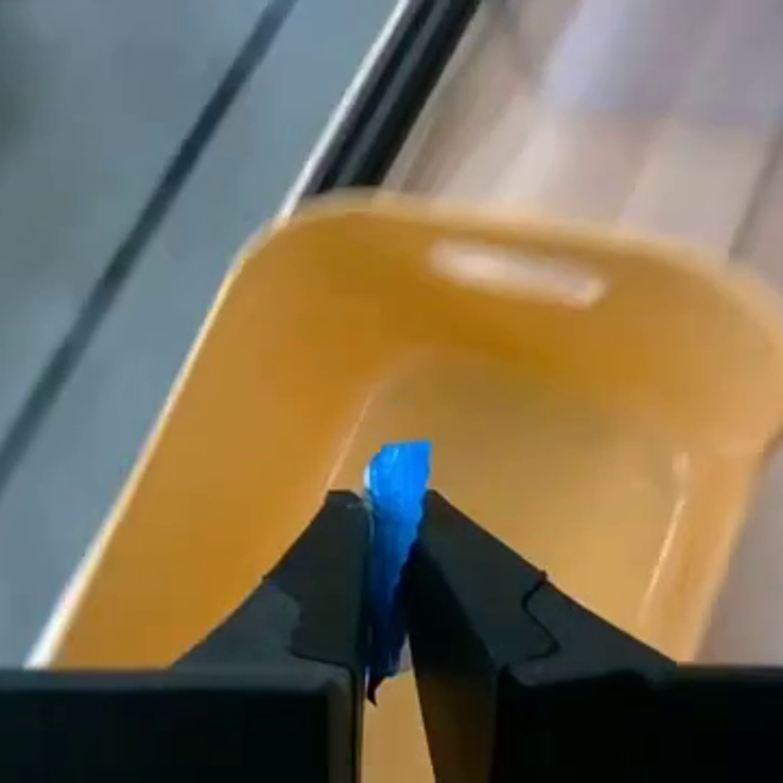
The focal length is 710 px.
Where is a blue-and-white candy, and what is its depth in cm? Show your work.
Location: (392, 523)
Edges: (382, 680), (399, 443)
Span in pixels = √((399 − 382)² + (680 − 443)²) = 238 px
Real span ≈ 3.1 cm
Depth = focal length × real span / span in pixels = 710 × 3.1 / 238 = 9.2 cm
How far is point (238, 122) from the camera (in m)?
1.575
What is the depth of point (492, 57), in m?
0.290
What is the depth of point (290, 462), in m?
0.240
